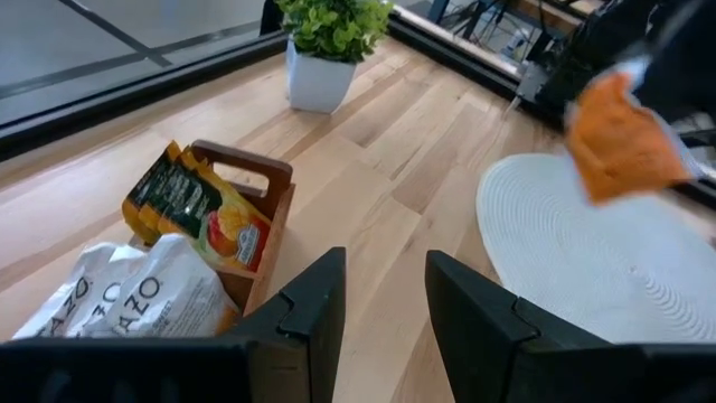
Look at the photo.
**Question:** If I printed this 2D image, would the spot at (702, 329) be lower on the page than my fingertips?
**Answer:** Yes.

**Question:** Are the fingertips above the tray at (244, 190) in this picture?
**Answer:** No.

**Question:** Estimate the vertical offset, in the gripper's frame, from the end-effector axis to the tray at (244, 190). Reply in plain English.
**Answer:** You'd move 2.7 cm down.

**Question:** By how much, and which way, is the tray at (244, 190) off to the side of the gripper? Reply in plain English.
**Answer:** Roughly 9.7 cm left for the tray at (244, 190).

